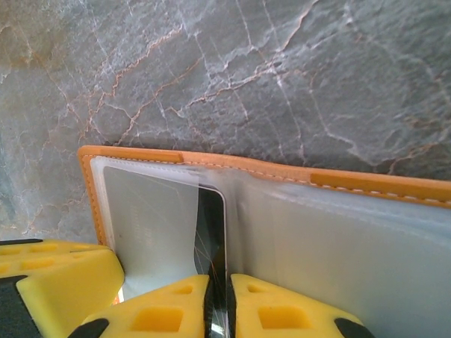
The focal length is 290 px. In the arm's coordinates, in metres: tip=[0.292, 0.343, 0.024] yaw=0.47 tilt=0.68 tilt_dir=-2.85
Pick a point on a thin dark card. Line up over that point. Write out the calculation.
Thin dark card: pixel (213, 239)
Going straight down, the gripper lands at: (220, 286)
Gap right in the picture ≈ -0.003 m
Gap up in the picture ≈ 0.017 m
Picture right, in the arm's axes = (cos(yaw), sin(yaw)) = (cos(0.47), sin(0.47)) = (0.892, 0.453)
Picture up, in the arm's axes = (-sin(yaw), cos(yaw)) = (-0.453, 0.892)
Move = gap right × picture right + gap up × picture up = -0.003 × (0.892, 0.453) + 0.017 × (-0.453, 0.892) = (-0.010, 0.014) m
New position = tip + move = (0.292, 0.343) + (-0.010, 0.014) = (0.282, 0.357) m
Length of the move = √((-0.010)² + 0.014²) = 0.017 m
Lined up before moving (within 0.02 m)? 0.017 < 0.02, so yes
